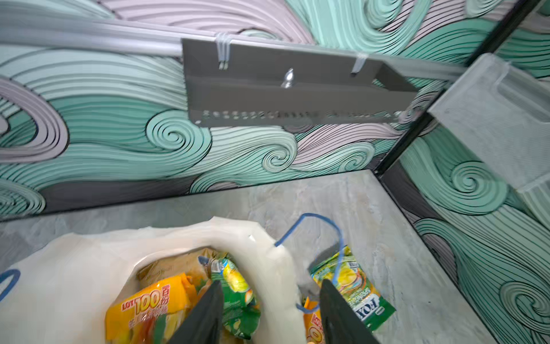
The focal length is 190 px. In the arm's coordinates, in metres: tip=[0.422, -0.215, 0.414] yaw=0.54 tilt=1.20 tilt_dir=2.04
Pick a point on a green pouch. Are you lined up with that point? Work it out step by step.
Green pouch: pixel (238, 286)
Going straight down, the gripper lands at: (232, 343)
Error right in the image ≈ -0.006 m (as if seen from straight overhead; perspective puts the point's pixel right of the landing spot)
Error up in the image ≈ 0.060 m
Image right, in the arm's axes = (cos(yaw), sin(yaw)) = (cos(0.54), sin(0.54)) = (0.858, 0.514)
Image up, in the arm's axes = (-sin(yaw), cos(yaw)) = (-0.514, 0.858)
Move = error right × image right + error up × image up = -0.006 × (0.858, 0.514) + 0.060 × (-0.514, 0.858) = (-0.036, 0.048) m
New position = tip + move = (0.422, -0.215) + (-0.036, 0.048) = (0.386, -0.167) m
Distance to move = √((-0.036)² + 0.048²) = 0.060 m
Lined up (within 0.02 m)? 0.060 ≥ 0.02, so no
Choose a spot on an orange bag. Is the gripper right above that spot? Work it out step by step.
Orange bag: pixel (149, 307)
Going straight down, the gripper lands at: (232, 343)
Error right in the image ≈ -0.150 m
Error up in the image ≈ 0.042 m
Image right, in the arm's axes = (cos(yaw), sin(yaw)) = (cos(0.54), sin(0.54)) = (0.858, 0.514)
Image up, in the arm's axes = (-sin(yaw), cos(yaw)) = (-0.514, 0.858)
Move = error right × image right + error up × image up = -0.150 × (0.858, 0.514) + 0.042 × (-0.514, 0.858) = (-0.150, -0.041) m
New position = tip + move = (0.422, -0.215) + (-0.150, -0.041) = (0.272, -0.256) m
Distance to move = √((-0.150)² + (-0.041)²) = 0.156 m
Lined up (within 0.02 m)? 0.156 ≥ 0.02, so no
